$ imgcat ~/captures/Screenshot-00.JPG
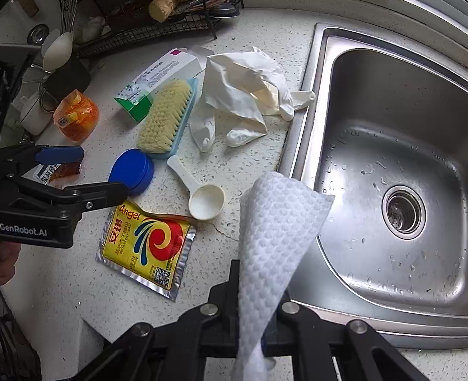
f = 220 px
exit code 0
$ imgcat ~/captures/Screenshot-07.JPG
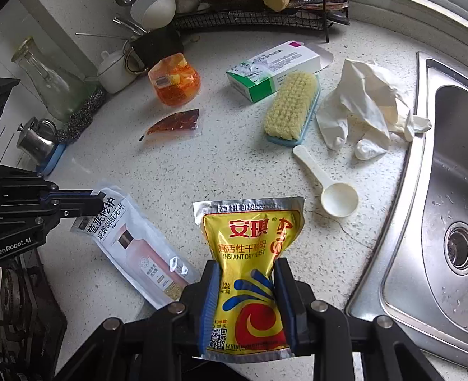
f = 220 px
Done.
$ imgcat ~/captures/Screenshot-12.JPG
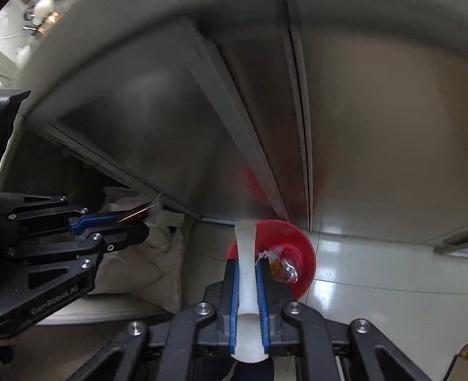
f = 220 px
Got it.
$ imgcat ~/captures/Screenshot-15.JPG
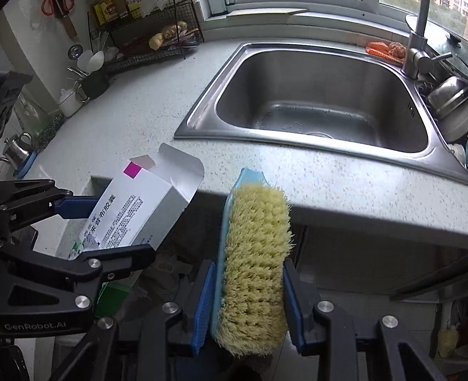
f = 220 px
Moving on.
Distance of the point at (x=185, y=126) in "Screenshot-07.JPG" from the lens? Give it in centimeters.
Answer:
27.1
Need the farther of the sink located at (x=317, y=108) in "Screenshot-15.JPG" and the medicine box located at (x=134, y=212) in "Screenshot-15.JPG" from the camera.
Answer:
sink
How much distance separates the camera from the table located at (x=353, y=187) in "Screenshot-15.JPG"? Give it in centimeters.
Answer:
22.9
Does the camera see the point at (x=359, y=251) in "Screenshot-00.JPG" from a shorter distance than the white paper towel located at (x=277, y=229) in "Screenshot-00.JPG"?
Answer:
nope
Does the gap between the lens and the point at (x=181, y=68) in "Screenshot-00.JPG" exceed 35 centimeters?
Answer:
nope
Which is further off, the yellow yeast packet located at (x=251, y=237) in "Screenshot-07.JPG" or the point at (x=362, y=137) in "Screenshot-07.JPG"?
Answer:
point at (x=362, y=137) in "Screenshot-07.JPG"
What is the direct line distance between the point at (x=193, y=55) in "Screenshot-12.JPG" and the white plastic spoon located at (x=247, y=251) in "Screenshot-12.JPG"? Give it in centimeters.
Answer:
13.2
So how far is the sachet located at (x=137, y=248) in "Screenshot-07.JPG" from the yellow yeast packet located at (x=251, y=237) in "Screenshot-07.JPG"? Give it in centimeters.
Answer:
12.8
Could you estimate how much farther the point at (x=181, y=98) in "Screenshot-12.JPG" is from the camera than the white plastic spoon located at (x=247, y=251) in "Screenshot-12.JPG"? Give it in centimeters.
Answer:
7.1
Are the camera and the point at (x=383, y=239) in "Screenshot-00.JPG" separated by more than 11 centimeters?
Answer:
yep
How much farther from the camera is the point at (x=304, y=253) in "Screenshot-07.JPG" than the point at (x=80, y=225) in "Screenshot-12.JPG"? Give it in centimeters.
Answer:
3.2
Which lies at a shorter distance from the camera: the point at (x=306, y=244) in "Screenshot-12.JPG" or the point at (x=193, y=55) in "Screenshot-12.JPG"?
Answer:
point at (x=193, y=55) in "Screenshot-12.JPG"
